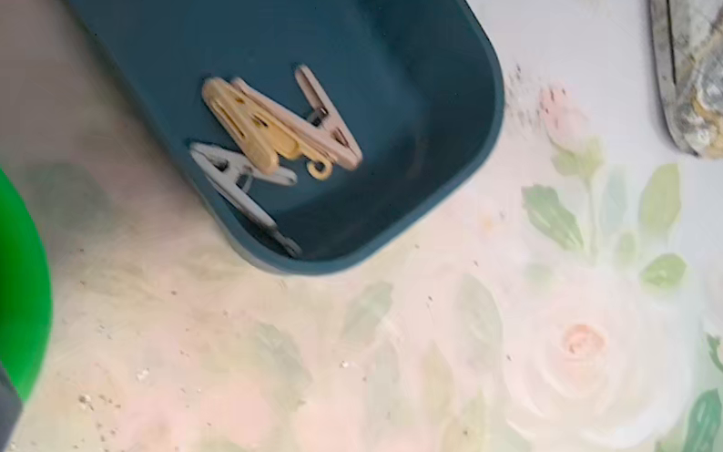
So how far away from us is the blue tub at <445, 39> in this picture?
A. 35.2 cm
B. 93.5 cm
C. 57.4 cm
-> A
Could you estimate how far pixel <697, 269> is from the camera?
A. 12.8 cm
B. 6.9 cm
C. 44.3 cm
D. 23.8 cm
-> C
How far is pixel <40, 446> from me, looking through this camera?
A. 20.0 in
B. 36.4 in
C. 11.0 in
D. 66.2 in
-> C
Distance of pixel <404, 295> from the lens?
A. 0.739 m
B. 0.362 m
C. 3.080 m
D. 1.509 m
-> B
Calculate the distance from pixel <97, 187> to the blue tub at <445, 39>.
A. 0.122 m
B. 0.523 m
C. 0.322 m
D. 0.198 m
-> D
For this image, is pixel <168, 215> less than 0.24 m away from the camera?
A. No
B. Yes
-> A
